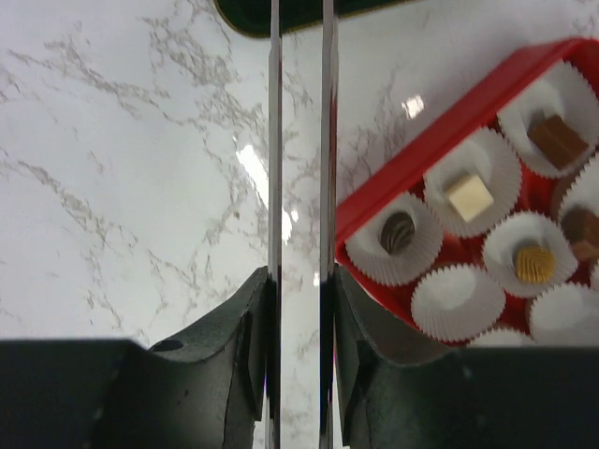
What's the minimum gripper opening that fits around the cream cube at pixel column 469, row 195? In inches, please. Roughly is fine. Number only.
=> 1
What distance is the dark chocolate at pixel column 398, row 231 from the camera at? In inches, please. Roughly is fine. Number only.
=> 12
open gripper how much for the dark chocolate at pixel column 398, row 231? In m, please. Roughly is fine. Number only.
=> 0.03
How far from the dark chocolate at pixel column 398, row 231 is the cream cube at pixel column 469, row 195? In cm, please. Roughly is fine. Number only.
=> 6
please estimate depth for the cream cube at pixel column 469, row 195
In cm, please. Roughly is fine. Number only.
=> 28
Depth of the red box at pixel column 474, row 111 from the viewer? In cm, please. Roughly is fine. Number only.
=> 23
